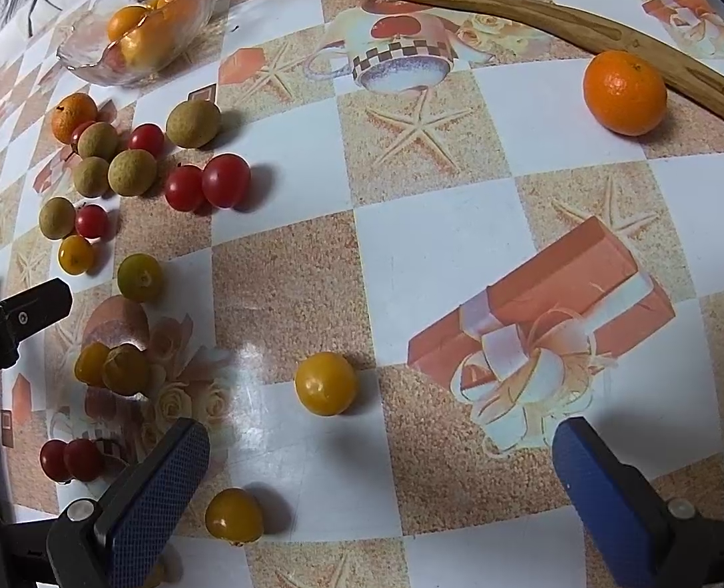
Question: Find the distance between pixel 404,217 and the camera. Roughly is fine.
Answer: 16 centimeters

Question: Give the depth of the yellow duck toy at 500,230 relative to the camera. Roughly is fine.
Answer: not visible

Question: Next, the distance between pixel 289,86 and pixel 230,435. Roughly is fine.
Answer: 17 centimeters

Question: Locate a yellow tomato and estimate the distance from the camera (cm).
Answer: 324,383, 13 centimeters

